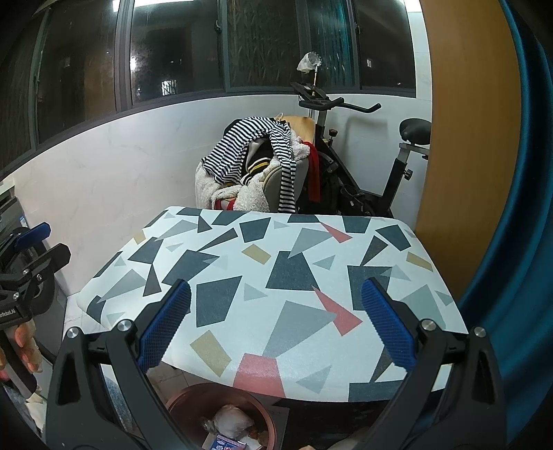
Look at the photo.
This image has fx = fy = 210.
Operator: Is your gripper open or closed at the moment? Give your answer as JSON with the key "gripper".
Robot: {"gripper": "open"}
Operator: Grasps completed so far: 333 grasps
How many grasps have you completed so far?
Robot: 333 grasps
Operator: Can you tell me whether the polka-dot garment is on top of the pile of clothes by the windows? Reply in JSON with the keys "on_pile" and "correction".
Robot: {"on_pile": true, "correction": "The garment on top of the pile is striped, not polka-dot."}
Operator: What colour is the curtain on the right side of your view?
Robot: Teal blue
Operator: By how much does the camera's distance to the surface at 378,184 exceed its distance to the exercise bike at pixel 395,180, in centimetres? Digits only.
Robot: 37.0
Operator: Which sits in front relative to the camera, the patterned table at pixel 276,277 or the surface at 421,151?
Robot: patterned table at pixel 276,277
Operator: So how far away from us is the surface at 178,81 in this picture, in centimetres? Digits only.
Robot: 110.8
Operator: I want the one farther from the camera, the surface at 438,304 or the surface at 327,98.
Robot: surface at 327,98
